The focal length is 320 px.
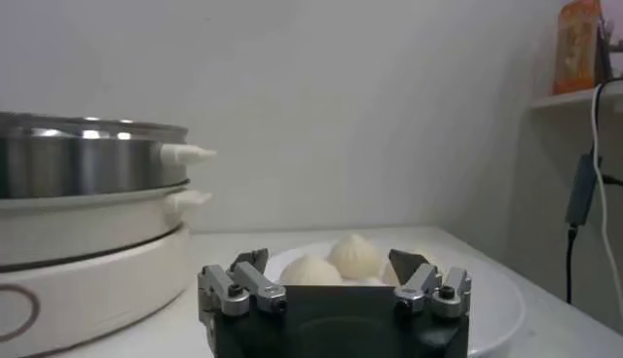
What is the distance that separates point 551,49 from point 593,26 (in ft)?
0.267

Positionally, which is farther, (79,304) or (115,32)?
(115,32)

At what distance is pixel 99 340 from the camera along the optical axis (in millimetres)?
340

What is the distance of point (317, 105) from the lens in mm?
690

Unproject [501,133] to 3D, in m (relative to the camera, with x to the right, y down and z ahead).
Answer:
(0.445, -0.111, 0.755)

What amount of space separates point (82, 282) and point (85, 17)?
1.902 feet

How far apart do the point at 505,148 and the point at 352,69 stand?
1.366ft

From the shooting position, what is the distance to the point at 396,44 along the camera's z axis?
2.295ft

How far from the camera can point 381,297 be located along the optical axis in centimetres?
15.9

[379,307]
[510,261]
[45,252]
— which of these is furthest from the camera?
[510,261]

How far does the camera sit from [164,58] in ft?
2.123

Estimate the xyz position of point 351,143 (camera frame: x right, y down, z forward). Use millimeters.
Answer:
(82, -83, 718)

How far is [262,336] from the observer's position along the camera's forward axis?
5.17 inches

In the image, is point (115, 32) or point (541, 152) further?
point (541, 152)

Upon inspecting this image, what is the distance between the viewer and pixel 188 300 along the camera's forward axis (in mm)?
426

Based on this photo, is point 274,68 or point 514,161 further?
point 514,161

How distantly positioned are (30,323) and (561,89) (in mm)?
985

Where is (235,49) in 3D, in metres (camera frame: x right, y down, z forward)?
(-0.166, -0.272, 0.659)

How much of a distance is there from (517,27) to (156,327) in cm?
90.3

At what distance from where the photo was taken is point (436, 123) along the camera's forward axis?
734mm

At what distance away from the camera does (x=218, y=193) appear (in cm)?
69.8

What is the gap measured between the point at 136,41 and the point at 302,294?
68.4 cm

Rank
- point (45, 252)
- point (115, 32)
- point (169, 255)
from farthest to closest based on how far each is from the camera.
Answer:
1. point (115, 32)
2. point (169, 255)
3. point (45, 252)
